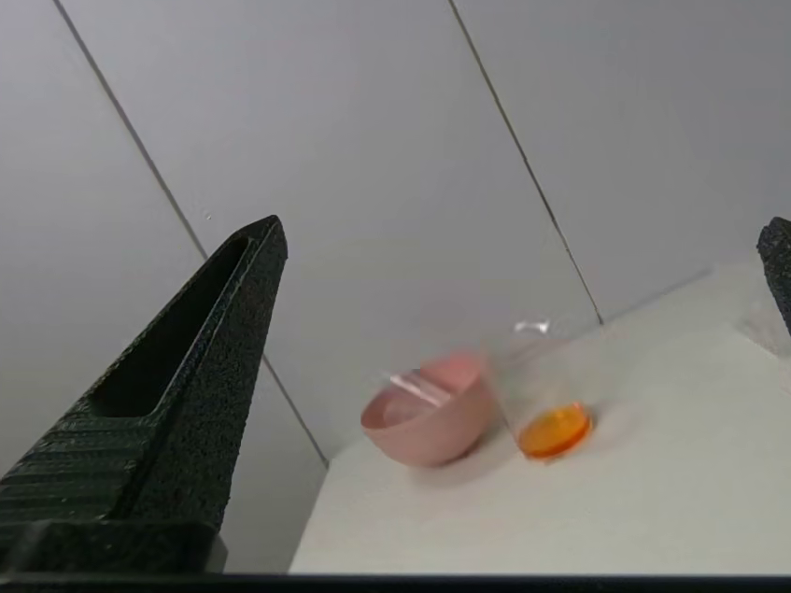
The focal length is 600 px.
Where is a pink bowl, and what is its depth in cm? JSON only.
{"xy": [424, 442], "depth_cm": 58.5}
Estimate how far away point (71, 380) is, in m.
0.767
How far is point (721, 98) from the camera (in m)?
0.722
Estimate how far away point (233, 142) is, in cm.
71.2
